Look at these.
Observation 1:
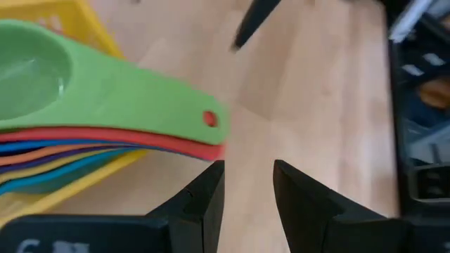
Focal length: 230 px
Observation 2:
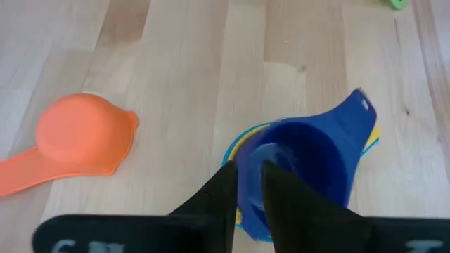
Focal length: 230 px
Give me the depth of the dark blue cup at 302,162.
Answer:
18.2 centimetres
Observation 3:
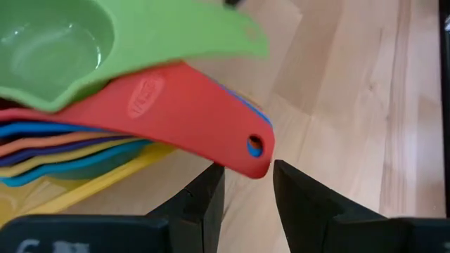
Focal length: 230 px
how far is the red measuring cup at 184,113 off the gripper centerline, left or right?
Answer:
2.7 centimetres to the left
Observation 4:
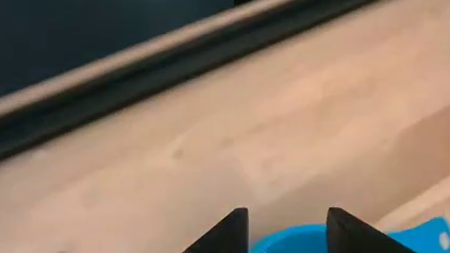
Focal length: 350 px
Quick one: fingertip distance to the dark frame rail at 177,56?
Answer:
15.2 centimetres
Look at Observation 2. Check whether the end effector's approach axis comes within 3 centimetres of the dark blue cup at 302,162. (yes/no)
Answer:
No
